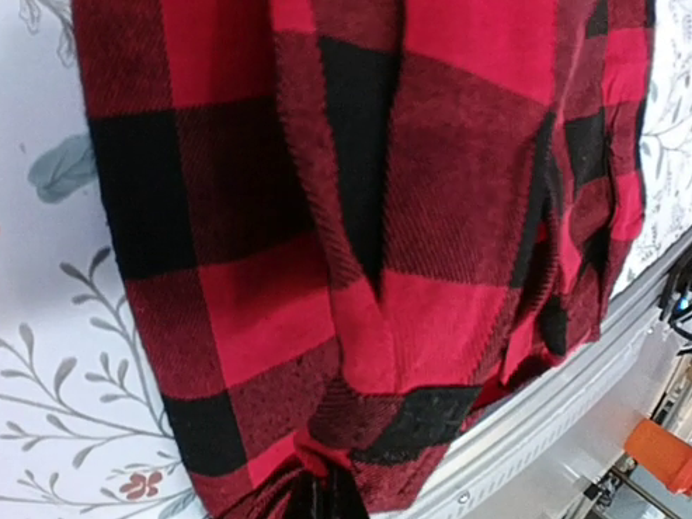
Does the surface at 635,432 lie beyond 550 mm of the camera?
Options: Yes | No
Yes
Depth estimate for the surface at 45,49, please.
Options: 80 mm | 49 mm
80 mm
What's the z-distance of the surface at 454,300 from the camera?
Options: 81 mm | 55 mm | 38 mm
81 mm
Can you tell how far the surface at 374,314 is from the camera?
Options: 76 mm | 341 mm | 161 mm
76 mm
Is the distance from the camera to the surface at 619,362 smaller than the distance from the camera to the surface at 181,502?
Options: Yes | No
No
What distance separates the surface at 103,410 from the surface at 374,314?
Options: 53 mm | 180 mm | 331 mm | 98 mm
98 mm
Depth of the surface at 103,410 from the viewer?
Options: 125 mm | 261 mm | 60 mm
125 mm
